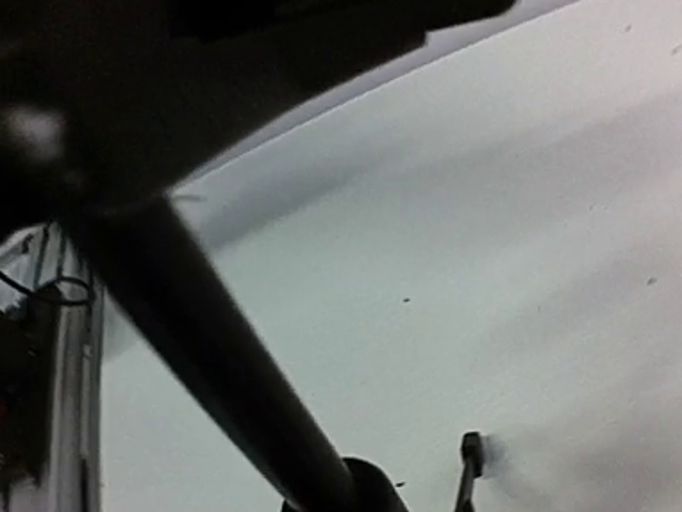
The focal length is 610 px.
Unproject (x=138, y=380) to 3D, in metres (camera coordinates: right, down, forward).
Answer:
(-0.136, 0.082, 0.391)

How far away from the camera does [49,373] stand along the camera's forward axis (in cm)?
40.5

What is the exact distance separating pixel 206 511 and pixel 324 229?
0.694 ft

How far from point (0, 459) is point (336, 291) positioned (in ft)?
0.83

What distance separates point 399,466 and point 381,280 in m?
0.13

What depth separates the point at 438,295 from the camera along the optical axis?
0.34 m

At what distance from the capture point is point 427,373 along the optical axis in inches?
12.10

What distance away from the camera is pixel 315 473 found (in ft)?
0.26

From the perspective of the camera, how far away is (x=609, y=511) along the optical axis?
0.22 meters

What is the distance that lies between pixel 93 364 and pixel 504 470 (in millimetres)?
306

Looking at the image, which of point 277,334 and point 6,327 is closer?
point 277,334

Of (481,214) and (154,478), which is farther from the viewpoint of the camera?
(481,214)

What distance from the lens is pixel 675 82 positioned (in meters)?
0.41

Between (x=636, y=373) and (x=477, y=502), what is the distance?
0.313 feet

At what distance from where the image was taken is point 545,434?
0.26 meters

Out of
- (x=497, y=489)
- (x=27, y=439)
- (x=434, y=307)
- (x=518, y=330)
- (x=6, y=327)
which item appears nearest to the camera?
(x=497, y=489)

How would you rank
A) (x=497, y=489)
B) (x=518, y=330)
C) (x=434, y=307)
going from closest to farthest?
(x=497, y=489), (x=518, y=330), (x=434, y=307)

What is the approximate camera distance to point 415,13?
0.285 feet

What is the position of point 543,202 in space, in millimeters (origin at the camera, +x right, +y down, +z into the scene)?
(125, -34, 367)

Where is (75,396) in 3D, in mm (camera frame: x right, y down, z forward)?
(-187, 96, 397)

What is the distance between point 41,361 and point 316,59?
42.4cm

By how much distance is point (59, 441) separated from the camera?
36.0 centimetres

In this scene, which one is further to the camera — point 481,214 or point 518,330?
point 481,214
